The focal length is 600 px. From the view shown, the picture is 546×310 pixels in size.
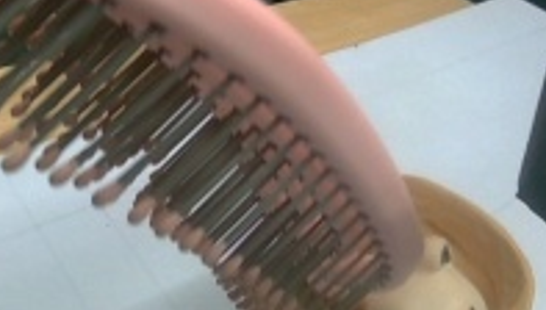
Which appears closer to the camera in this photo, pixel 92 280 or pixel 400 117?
pixel 92 280

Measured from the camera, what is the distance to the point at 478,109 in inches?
15.66

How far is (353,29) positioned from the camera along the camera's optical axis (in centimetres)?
47.4

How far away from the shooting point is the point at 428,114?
0.38 metres

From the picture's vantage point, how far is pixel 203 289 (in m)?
0.25

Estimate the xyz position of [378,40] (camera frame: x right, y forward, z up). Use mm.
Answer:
(74, 441, 83)

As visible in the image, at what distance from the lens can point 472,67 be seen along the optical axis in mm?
437

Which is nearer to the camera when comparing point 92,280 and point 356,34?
point 92,280

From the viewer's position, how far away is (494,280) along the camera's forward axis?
19.9 cm

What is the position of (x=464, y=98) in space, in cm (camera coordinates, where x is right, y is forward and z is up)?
(12.2, 40.6, 3.7)

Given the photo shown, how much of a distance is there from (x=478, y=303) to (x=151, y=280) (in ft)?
0.47

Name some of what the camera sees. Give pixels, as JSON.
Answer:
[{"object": "hairbrush", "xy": [162, 62]}]

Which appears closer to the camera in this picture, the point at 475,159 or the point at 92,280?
the point at 92,280

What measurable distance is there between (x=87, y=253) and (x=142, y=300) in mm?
33

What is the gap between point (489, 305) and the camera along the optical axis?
19.9 centimetres

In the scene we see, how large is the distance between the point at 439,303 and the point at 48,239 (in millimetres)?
173

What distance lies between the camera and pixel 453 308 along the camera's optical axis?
140mm

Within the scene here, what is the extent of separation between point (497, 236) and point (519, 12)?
0.38m
